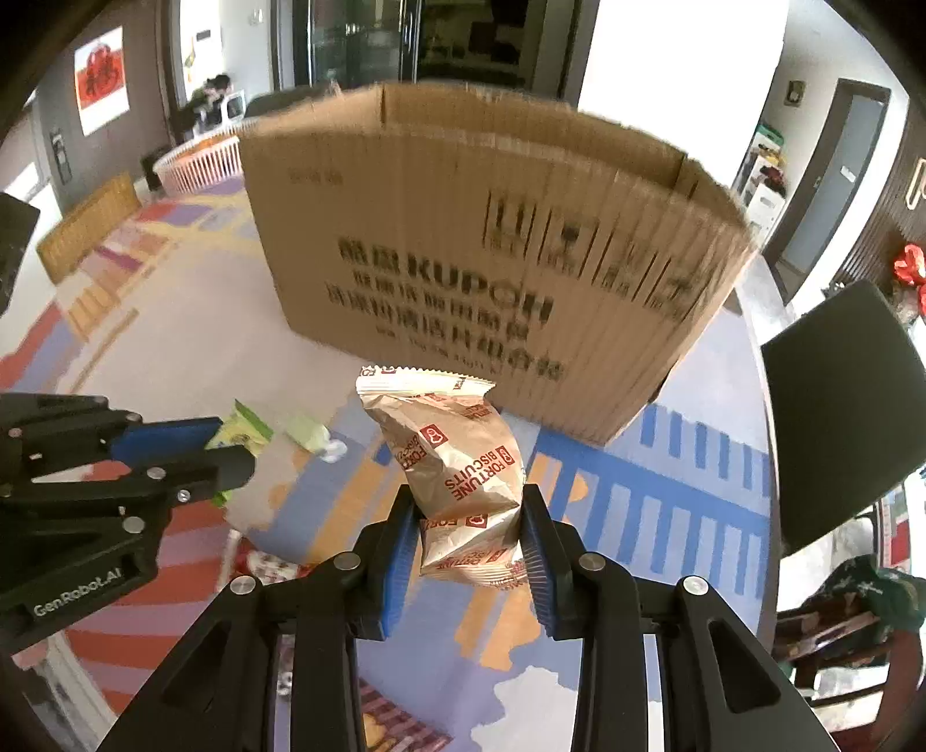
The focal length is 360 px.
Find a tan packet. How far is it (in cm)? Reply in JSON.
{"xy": [455, 448], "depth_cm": 9.6}
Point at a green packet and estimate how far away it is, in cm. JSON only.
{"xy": [242, 429], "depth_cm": 12.8}
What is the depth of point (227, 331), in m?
0.234
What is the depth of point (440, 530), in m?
0.090
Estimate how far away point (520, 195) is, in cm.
10.2
